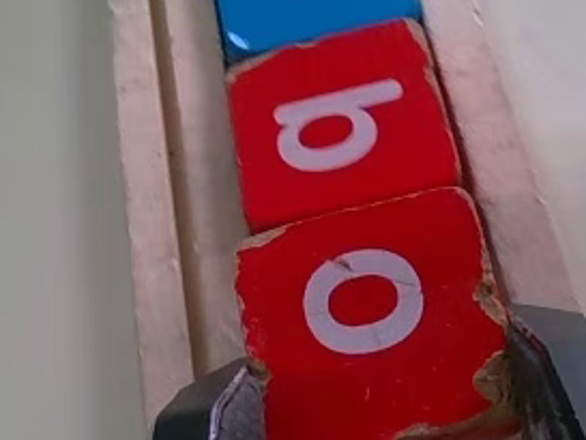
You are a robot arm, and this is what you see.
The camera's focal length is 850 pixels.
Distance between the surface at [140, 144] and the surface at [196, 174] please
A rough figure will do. around 0.01m
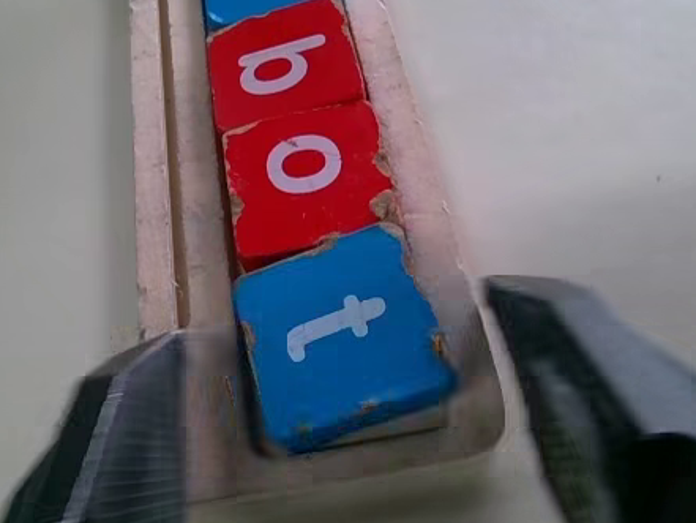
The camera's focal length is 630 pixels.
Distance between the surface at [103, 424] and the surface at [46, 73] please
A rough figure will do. around 0.11m
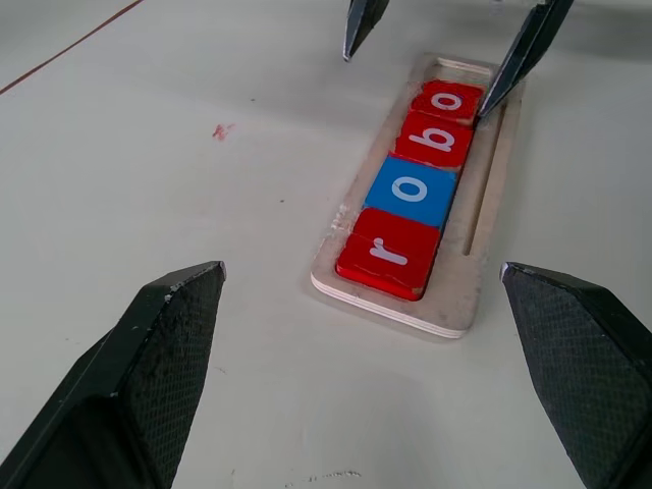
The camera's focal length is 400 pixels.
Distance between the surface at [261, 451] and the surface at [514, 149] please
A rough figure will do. around 0.17m
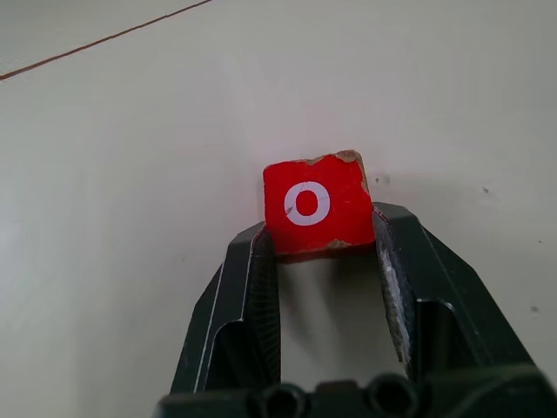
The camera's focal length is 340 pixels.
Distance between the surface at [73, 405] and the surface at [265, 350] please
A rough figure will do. around 0.07m
